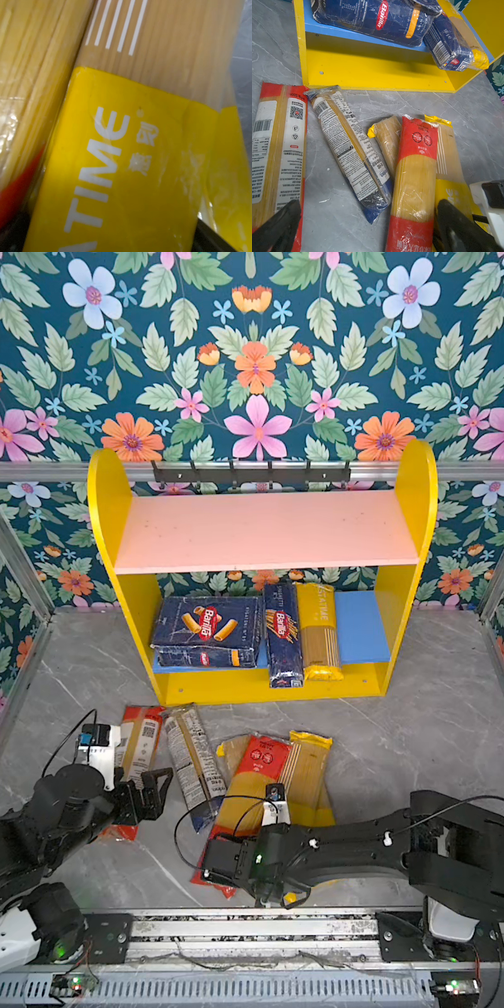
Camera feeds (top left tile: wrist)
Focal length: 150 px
Determine the lateral and vertical displacement of the end effector required to align it with the yellow PASTATIME bag seen at (123, 165) in the gripper's frame.
Answer: Move 1.0 cm to the right and 4.5 cm up to align with the yellow PASTATIME bag seen at (123, 165).
What depth would a depth sensor at the camera report for the yellow PASTATIME bag seen at (123, 165)?
Answer: The camera is 6.7 cm from the yellow PASTATIME bag seen at (123, 165).
